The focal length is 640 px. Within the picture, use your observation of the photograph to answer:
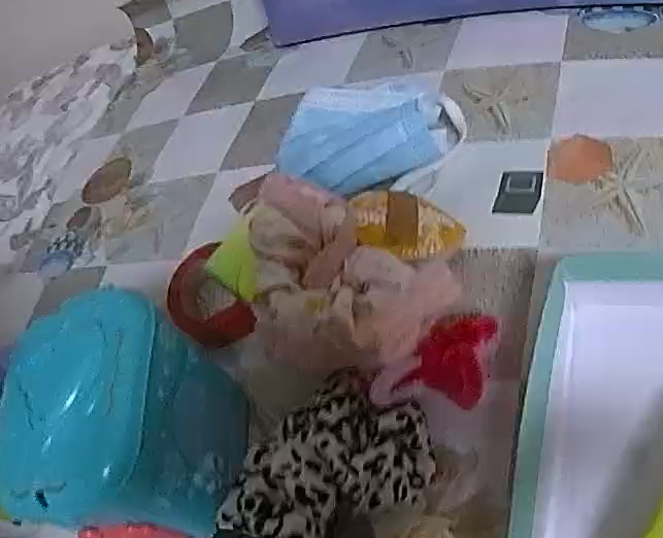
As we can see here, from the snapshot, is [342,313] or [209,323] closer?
[342,313]

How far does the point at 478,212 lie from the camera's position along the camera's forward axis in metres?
0.281

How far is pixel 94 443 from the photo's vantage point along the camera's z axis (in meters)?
0.193

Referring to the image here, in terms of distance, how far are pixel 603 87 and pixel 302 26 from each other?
220mm

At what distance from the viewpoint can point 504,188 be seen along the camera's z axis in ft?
0.924

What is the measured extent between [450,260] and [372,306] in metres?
0.067

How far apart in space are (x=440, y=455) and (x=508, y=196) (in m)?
0.122

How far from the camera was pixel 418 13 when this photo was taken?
15.15 inches

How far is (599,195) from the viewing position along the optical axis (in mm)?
257

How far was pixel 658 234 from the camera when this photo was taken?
0.235 metres

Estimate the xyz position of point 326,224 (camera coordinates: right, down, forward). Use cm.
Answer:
(-0.2, -1.7, 24.8)

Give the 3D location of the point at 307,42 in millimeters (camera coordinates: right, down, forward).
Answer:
(-24, -160, 435)

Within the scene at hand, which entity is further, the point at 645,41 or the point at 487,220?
the point at 645,41

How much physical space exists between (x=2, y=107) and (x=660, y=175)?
745 mm

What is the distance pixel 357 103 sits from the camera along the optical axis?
0.325 m

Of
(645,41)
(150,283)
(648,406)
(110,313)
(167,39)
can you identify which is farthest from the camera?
(167,39)

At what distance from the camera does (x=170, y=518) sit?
216 millimetres

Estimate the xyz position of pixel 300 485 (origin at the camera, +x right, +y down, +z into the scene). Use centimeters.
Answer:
(-1.3, 7.2, 20.6)

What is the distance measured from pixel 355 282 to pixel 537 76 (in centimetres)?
17.0

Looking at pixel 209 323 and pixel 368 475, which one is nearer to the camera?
pixel 368 475

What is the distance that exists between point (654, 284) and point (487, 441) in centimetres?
8.4

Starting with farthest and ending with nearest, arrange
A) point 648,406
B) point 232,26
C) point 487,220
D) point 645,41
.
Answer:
point 232,26 > point 645,41 > point 487,220 > point 648,406

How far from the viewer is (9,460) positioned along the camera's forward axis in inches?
8.16
